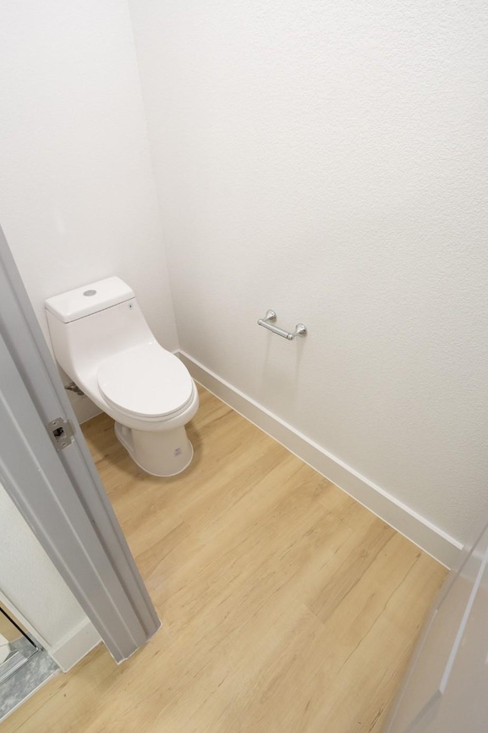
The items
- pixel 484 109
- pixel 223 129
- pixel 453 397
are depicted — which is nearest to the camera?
pixel 484 109

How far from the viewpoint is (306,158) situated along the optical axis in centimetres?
106

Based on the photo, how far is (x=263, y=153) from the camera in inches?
45.9

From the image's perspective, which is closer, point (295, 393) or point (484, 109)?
point (484, 109)

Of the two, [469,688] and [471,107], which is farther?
[471,107]

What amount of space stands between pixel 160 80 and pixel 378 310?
1.18m

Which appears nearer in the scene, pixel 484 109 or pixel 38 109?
pixel 484 109

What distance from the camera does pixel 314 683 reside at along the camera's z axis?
112 centimetres

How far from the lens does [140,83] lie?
148 centimetres

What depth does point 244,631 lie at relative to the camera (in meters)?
1.22

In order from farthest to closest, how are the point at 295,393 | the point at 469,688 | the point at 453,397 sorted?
the point at 295,393 → the point at 453,397 → the point at 469,688

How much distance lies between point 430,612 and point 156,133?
1990 millimetres

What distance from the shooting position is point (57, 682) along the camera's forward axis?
44.7 inches

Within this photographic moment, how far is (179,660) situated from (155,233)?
167 centimetres

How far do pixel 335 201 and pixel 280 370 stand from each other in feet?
2.35

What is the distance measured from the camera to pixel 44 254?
59.5 inches

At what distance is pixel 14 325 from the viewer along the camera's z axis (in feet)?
1.86

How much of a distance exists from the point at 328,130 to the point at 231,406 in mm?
1356

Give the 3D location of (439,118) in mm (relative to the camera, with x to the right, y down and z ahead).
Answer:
(414, -527, 791)

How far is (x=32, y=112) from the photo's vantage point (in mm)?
1291

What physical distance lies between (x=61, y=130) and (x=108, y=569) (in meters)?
1.46

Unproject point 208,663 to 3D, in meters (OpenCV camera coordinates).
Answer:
(-0.11, 0.89, 1.16)

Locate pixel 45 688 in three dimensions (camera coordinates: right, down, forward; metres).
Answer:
(-0.58, 0.93, 1.13)
